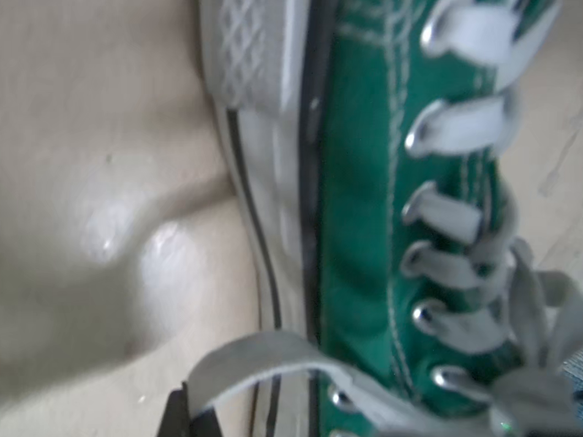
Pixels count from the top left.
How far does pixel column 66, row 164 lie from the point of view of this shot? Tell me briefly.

0.065 metres from the camera.

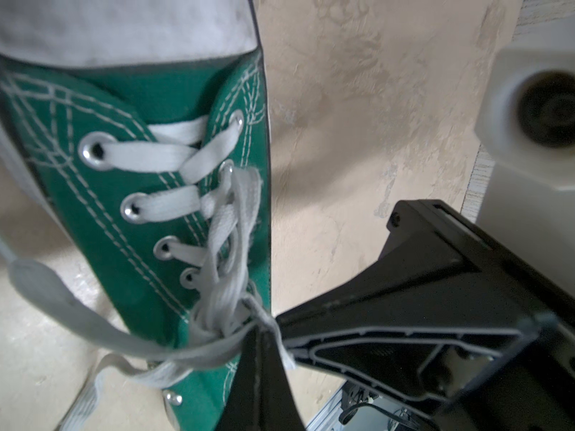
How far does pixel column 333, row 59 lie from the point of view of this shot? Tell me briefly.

0.156 metres from the camera.

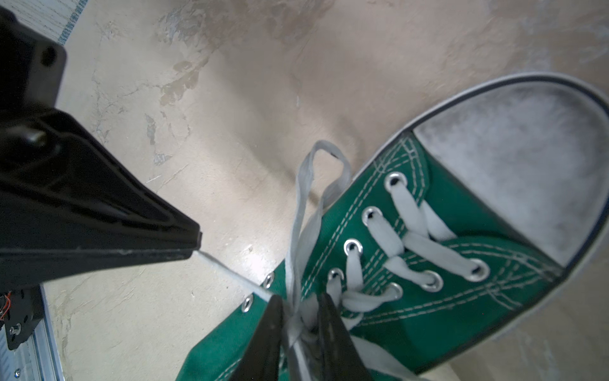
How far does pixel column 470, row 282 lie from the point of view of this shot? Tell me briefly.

0.087 metres from the camera.

